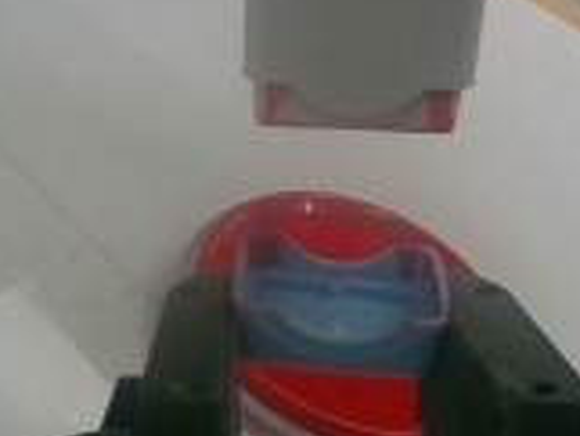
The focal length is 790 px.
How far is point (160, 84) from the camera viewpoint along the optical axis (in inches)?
9.84

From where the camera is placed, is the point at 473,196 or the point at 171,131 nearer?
the point at 171,131

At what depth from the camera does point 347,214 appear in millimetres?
202

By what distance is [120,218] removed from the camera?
0.20 m

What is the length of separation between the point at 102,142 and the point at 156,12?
8.3cm

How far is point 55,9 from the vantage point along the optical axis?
0.26 m

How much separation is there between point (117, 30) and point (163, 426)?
21.6 cm

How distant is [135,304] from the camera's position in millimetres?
177

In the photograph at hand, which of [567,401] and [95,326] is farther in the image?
[95,326]

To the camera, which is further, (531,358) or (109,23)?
(109,23)

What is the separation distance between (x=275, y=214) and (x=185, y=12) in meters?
0.12

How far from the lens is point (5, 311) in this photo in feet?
0.54

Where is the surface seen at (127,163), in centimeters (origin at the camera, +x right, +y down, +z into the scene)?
(-4.5, -1.5, 21.6)

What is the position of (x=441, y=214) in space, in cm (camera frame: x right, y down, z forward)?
(4.6, -0.1, 24.1)

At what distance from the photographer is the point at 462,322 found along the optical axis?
3.41 inches

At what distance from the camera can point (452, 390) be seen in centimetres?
8.5

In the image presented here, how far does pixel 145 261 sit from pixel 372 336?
0.11 metres

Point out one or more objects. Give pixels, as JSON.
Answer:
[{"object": "light blue cap", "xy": [340, 308]}]
